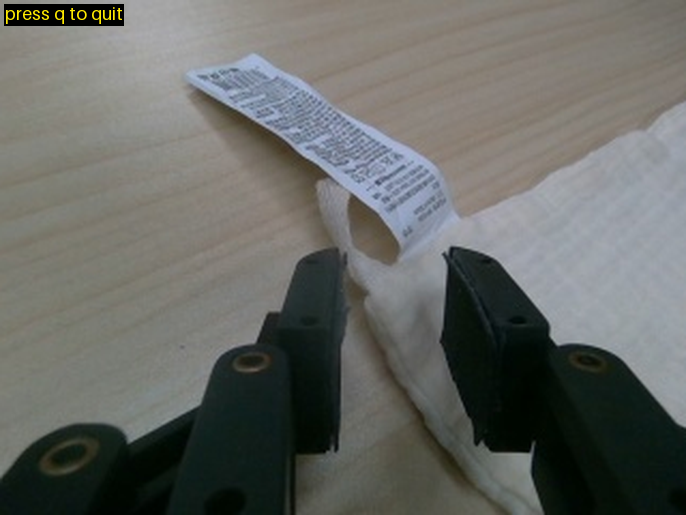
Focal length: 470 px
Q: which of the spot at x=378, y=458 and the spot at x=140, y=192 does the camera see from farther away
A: the spot at x=140, y=192
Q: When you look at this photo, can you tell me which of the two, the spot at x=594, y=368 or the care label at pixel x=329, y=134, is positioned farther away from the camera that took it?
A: the care label at pixel x=329, y=134
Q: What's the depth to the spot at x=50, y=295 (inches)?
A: 4.2 inches
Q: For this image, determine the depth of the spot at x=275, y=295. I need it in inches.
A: 4.6 inches
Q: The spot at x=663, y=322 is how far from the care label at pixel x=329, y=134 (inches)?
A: 4.6 inches
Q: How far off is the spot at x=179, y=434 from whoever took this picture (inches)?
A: 2.5 inches
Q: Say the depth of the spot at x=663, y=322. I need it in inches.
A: 5.5 inches
